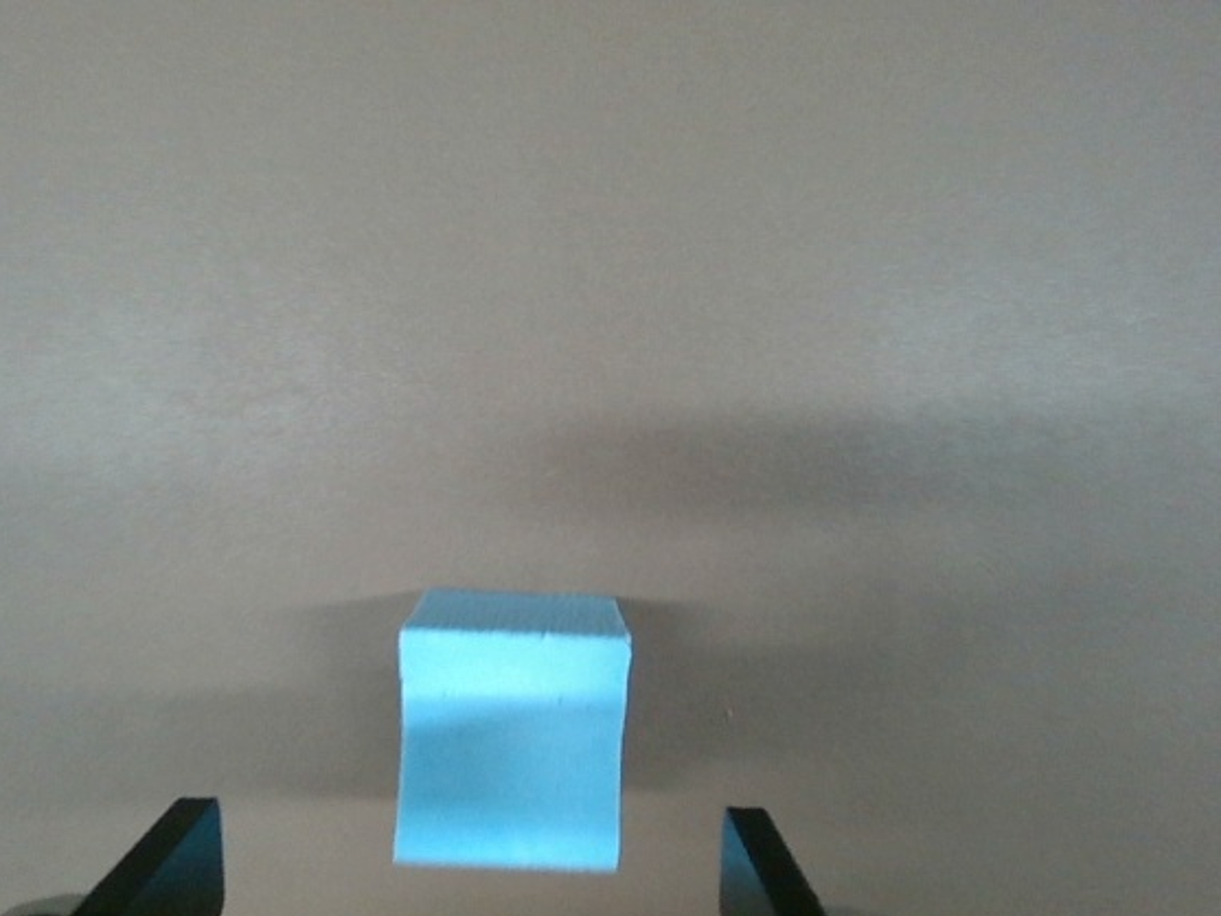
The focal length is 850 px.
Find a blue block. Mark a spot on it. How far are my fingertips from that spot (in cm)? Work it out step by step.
Where the fingertips would meet: at (473, 856), depth ≈ 16.4 cm
Blue block: at (511, 678), depth ≈ 20.8 cm
Ahead = object depth - fingertip depth = 20.8 - 16.4 = 4.4 cm
Right of the fingertips ≈ 0.7 cm
Down from the fingertips ≈ -2.7 cm
Straight-line distance = √(ahead² + right² + down²) = √(4.4² + 0.7² + (-2.7)²) = 5.2 cm
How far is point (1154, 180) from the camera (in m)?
0.25
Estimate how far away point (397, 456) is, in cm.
26.1
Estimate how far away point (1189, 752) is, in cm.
27.4
